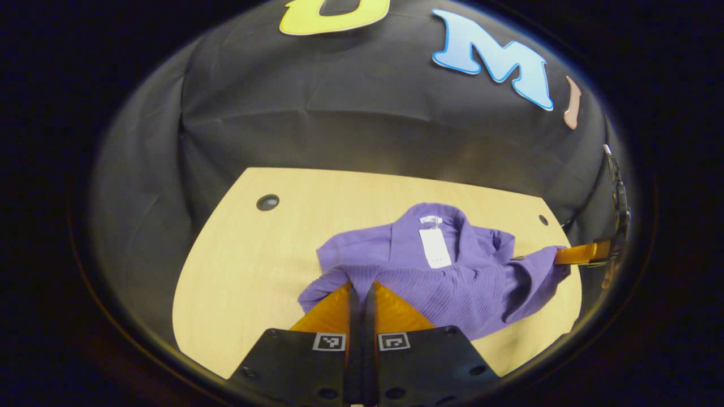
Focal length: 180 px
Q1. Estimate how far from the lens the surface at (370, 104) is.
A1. In camera coordinates, the surface at (370, 104) has a depth of 36.2 centimetres.

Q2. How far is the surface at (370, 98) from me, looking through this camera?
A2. The surface at (370, 98) has a depth from the camera of 35.0 centimetres.

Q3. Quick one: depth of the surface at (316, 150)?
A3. The camera sees the surface at (316, 150) at a depth of 46.9 centimetres.

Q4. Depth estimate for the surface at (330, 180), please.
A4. Looking through the camera, the surface at (330, 180) is about 45.6 centimetres away.

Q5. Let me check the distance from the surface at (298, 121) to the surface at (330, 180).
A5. The real-world distance between the surface at (298, 121) and the surface at (330, 180) is approximately 20.4 centimetres.

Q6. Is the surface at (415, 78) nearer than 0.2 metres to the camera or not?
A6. no

